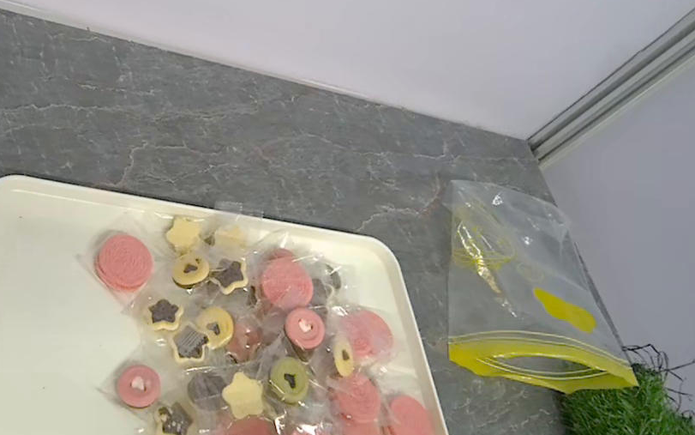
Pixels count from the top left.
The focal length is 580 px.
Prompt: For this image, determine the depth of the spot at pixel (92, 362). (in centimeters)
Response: The spot at pixel (92, 362) sits about 37.5 cm away.

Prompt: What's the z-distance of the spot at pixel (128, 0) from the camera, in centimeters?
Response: It's 56.0 cm away.

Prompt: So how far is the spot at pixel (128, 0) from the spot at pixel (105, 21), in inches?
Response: I get 1.3 in.

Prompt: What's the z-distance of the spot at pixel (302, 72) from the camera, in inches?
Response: 28.1 in.

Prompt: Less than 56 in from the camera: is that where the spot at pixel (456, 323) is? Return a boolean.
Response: True

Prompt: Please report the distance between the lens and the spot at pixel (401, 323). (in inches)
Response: I'd estimate 22.7 in.

